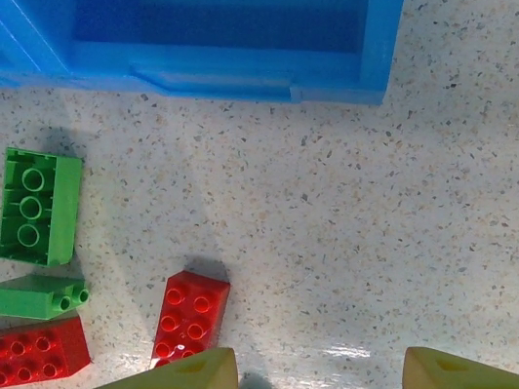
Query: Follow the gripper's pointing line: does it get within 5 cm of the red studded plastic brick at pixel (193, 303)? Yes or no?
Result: no
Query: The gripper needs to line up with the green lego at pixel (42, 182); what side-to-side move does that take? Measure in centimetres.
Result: left: 15.3 cm
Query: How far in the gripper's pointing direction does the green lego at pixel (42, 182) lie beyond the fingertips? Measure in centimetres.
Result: 13.0 cm
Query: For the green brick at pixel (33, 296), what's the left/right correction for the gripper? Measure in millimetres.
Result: left: 156 mm
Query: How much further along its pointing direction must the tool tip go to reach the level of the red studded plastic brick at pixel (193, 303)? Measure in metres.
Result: 0.100 m
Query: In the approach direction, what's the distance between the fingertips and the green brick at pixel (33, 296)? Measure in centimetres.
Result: 10.0 cm
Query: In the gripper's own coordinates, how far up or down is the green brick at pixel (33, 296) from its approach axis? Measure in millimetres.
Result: down: 55 mm
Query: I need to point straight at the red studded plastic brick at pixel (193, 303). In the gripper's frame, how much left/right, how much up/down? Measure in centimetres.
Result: left: 6.8 cm and down: 5.9 cm
